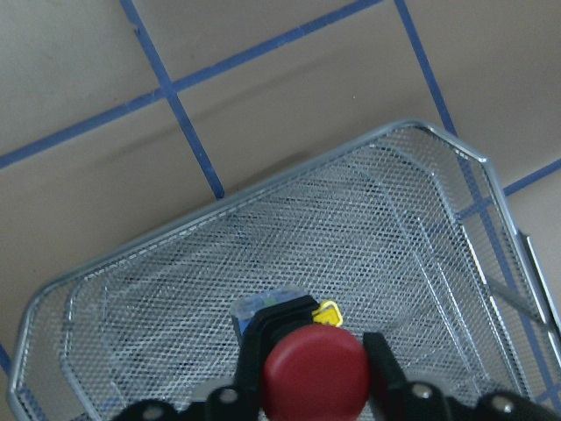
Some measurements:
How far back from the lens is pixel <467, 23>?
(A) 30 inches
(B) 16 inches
(B)
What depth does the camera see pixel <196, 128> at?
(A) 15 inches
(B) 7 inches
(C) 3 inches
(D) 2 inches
(A)
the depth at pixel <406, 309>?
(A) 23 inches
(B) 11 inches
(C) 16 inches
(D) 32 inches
(C)
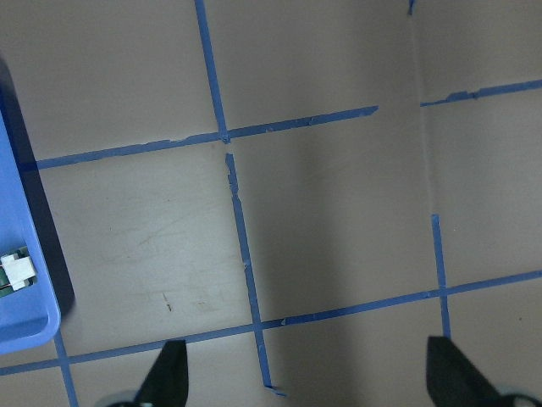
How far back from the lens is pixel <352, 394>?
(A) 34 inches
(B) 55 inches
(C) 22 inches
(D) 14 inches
(C)
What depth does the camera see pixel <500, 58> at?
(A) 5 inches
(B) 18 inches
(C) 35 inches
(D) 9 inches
(B)
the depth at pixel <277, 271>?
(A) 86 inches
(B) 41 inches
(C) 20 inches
(C)
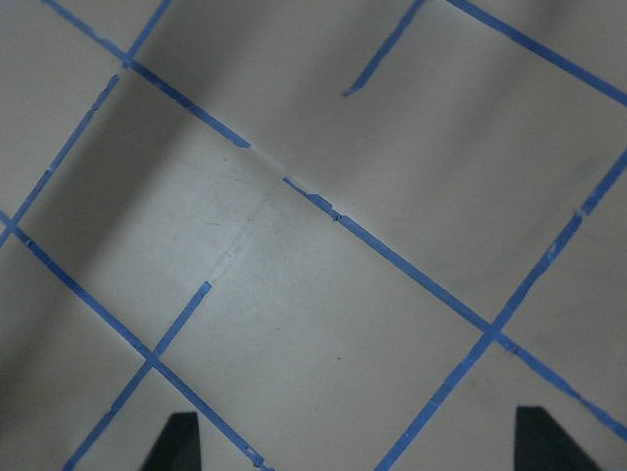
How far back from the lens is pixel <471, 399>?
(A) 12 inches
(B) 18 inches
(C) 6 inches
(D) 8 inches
(B)
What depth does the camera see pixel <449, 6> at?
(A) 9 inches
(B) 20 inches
(B)
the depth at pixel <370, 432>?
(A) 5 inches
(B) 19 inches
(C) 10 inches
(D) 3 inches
(B)
